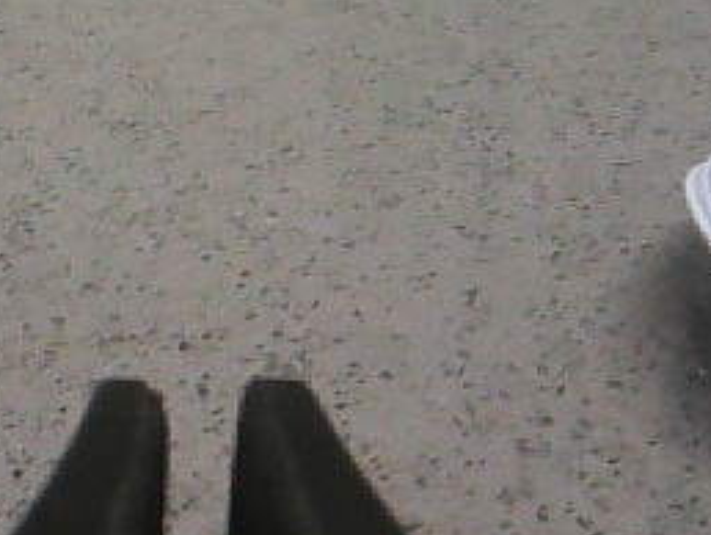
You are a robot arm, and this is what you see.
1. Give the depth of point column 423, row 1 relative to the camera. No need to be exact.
42 cm.
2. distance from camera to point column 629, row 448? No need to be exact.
26 cm.
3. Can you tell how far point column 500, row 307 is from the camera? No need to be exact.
30 cm.
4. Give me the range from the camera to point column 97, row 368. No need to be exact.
28 cm.
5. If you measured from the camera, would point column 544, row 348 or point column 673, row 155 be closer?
Point column 544, row 348.
